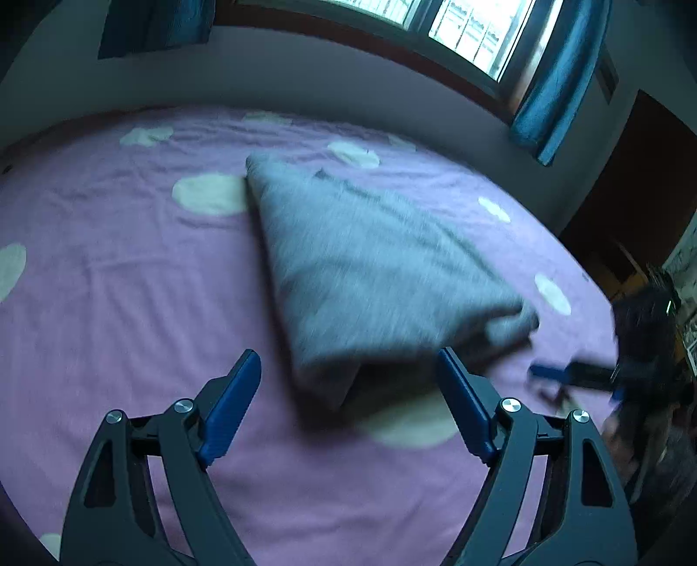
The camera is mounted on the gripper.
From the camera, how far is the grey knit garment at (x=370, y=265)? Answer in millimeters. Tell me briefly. Roughly 172 mm.
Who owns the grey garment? Can't tell from the photo.
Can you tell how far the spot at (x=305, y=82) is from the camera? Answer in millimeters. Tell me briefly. I'd estimate 551 mm.
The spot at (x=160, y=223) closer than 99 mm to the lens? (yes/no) No
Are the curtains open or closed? The curtains are open.
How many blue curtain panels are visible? Two blue curtain panels are visible.
